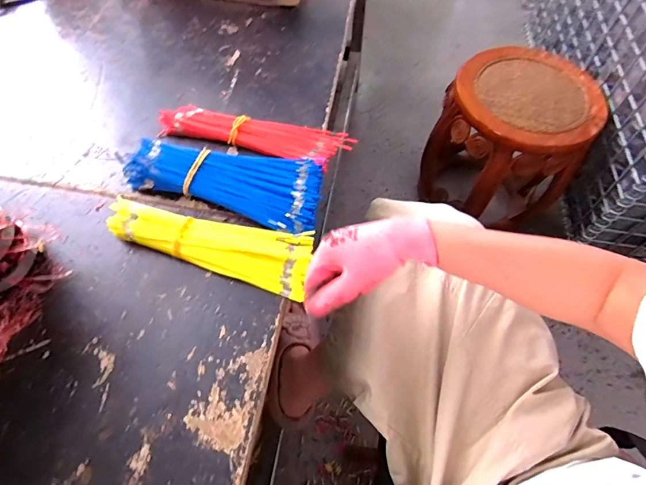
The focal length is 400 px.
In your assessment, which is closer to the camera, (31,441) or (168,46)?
(31,441)

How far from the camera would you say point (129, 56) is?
0.632 metres

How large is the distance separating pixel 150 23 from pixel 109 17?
78 millimetres

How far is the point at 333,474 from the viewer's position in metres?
0.845

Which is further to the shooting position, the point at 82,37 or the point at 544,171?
the point at 544,171

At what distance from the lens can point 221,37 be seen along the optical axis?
0.655 m

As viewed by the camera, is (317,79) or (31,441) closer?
(31,441)

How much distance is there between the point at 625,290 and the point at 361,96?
113.8 cm

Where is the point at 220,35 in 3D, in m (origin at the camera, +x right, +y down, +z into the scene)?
(-0.171, -0.344, 0.660)

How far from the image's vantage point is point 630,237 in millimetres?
876

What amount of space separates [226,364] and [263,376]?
40 mm

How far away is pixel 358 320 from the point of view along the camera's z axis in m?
0.529

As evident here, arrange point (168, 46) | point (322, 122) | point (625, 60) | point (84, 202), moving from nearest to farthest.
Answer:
point (84, 202)
point (322, 122)
point (168, 46)
point (625, 60)

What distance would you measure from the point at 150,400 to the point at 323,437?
588 mm

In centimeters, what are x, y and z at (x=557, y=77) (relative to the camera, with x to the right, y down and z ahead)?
(52.2, -36.6, 88.2)

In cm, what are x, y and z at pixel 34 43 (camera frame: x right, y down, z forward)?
(-47.4, -32.7, 65.2)

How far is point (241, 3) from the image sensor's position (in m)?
0.694

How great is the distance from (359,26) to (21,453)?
4.186ft

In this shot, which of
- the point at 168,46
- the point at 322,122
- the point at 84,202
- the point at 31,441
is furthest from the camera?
the point at 168,46

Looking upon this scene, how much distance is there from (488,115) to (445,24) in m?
1.038

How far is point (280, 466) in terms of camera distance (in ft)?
2.758

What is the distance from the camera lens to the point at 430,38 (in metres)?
1.566

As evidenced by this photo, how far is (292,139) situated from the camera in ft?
1.761
